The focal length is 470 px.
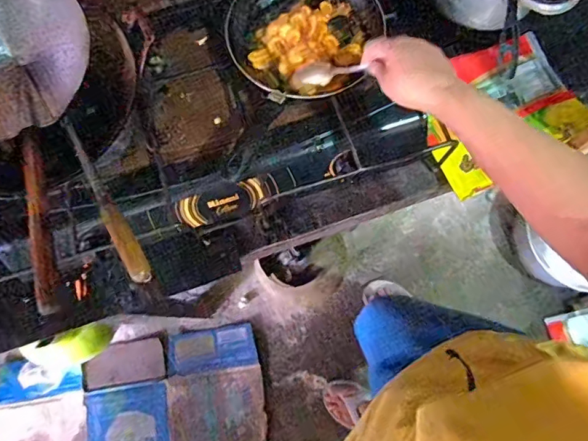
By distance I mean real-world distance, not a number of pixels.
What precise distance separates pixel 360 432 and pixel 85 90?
0.58m

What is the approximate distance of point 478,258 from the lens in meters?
1.37

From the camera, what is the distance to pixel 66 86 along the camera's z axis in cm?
66.0

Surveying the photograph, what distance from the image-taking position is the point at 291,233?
822 millimetres

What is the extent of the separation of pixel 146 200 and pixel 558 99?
733 mm

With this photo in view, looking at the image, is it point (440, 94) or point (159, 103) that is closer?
point (440, 94)

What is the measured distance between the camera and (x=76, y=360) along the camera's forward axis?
1.33 meters

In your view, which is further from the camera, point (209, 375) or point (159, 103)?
point (209, 375)

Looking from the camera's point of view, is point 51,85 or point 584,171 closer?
point 584,171

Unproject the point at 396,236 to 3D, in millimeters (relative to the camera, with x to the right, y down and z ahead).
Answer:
(304, 40, 1396)

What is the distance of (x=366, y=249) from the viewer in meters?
1.41

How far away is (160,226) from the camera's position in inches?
29.16

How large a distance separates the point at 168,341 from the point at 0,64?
2.985 ft

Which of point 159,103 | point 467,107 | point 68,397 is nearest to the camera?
point 467,107

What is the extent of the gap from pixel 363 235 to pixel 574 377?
1.16m

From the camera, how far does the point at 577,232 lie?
41.0cm

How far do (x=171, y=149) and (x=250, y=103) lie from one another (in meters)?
0.14

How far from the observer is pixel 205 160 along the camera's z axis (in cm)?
73.1

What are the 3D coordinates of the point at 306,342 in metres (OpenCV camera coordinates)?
(0.036, 0.335, 1.365)

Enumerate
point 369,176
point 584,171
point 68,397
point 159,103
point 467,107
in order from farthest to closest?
1. point 68,397
2. point 369,176
3. point 159,103
4. point 467,107
5. point 584,171

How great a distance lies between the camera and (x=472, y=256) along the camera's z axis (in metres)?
1.37

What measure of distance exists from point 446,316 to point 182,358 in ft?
2.83

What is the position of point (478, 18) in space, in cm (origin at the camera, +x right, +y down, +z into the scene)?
(31.9, -35.1, 77.1)
